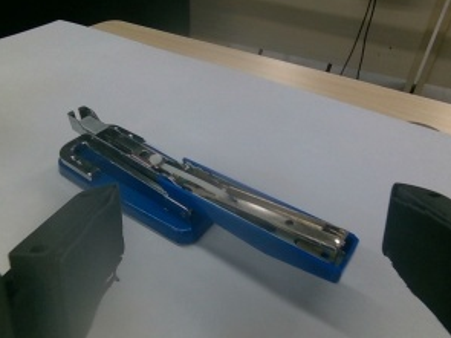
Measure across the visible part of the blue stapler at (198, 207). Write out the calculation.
Physical size ≈ 4.6 cm
Opposite edges: (182, 243), (215, 172)
Size in pixels = √((215 - 182)² + (243 - 172)²) = 78 px
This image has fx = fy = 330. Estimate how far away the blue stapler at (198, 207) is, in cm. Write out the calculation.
Distance = focal length × physical size / size in pixels = 330 × 4.6 / 78 = 19.5 cm
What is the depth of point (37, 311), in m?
0.063
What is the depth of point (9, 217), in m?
0.219
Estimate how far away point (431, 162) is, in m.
0.251
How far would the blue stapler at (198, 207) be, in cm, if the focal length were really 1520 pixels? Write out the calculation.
Distance = focal length × physical size / size in pixels = 1520 × 4.6 / 78 = 89.6 cm
